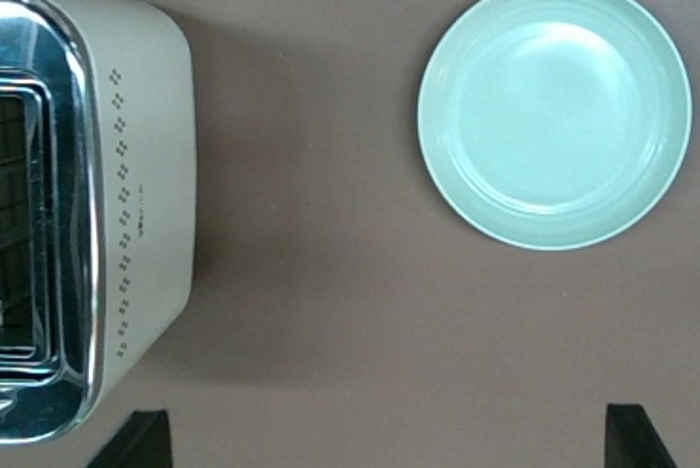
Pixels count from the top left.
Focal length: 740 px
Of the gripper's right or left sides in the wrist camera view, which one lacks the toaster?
right
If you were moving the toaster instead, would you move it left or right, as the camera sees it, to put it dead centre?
right
